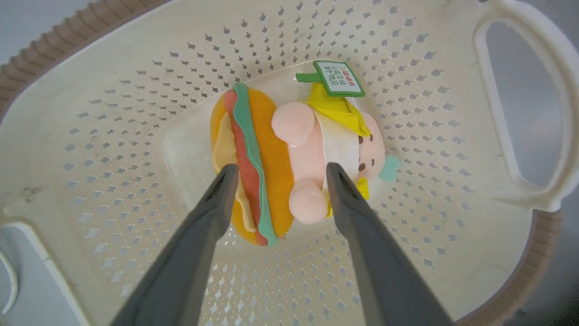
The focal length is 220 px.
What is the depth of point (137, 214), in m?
0.211
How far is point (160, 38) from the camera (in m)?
0.128
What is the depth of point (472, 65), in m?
0.123
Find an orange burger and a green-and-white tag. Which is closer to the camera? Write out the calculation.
Orange burger: pixel (263, 154), depth ~ 17.4 cm
Green-and-white tag: pixel (339, 78), depth ~ 20.4 cm
Compare the depths: 17.4 < 20.4
Answer: orange burger
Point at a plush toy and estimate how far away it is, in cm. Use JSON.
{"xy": [289, 163], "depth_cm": 18.1}
